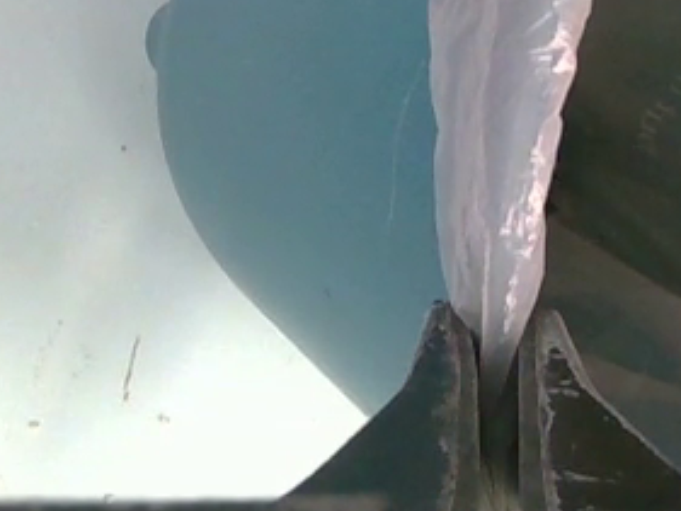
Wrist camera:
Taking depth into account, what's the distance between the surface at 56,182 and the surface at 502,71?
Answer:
11.5 inches.
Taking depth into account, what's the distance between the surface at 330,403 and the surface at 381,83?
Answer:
10.0 inches.
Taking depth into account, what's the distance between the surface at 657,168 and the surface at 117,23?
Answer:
8.9 inches.
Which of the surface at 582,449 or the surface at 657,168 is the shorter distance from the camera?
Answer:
The surface at 582,449.
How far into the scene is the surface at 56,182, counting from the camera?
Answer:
15.3 inches.
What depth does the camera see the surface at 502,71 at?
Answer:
5.0 inches.
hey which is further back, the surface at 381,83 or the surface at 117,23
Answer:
The surface at 117,23.
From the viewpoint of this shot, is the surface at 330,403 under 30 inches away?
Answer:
Yes.
